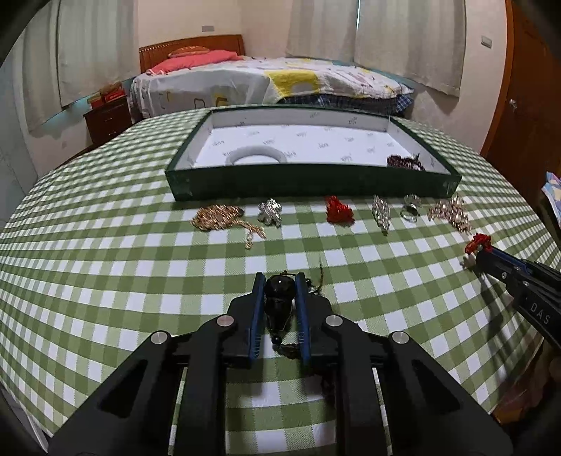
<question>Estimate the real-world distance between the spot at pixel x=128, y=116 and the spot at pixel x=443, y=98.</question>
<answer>They're about 272.4cm apart.</answer>
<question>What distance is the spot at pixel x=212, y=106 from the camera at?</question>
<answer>The depth is 72.1cm.</answer>
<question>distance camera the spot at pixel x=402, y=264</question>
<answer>Its depth is about 14.9cm.</answer>
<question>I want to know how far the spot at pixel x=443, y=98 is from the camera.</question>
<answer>108.7cm from the camera.</answer>
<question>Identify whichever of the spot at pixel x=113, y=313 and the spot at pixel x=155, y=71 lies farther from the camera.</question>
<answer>The spot at pixel x=155, y=71 is deeper.</answer>
